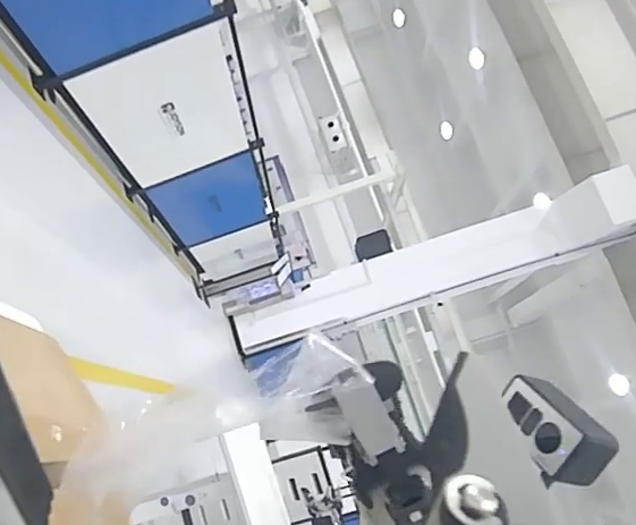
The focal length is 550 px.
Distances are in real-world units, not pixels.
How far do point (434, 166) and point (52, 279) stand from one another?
5.981 m

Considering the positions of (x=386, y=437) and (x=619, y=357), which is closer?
(x=386, y=437)

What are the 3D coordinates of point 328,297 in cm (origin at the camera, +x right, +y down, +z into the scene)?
(11.5, 40.1, 619.4)

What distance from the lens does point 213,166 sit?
408.6 centimetres

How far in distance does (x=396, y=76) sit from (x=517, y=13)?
6.107 ft

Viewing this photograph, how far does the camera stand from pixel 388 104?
761.2 centimetres

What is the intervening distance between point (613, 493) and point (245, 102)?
18.189 feet

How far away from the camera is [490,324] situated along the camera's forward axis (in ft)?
24.577

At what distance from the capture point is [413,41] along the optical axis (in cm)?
751.5

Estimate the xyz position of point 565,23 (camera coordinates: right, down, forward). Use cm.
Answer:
(221.6, -215.7, 559.6)

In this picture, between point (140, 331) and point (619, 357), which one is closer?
point (140, 331)

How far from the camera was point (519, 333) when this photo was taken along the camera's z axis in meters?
7.130

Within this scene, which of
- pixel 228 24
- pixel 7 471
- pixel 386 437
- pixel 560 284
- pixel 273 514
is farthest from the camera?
pixel 560 284

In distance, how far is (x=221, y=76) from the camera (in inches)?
130.89

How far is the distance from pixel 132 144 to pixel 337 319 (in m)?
3.294

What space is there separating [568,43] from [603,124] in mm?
813

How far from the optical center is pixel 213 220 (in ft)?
15.764

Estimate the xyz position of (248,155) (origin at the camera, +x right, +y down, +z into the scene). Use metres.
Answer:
(-0.517, -0.788, 4.161)

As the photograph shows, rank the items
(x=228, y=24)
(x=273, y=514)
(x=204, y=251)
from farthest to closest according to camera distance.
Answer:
(x=204, y=251), (x=228, y=24), (x=273, y=514)

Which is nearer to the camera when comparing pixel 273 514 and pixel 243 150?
pixel 273 514

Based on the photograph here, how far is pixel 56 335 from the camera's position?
6.834 feet

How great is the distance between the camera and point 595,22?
5.601 m

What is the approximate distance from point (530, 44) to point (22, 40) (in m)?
5.060
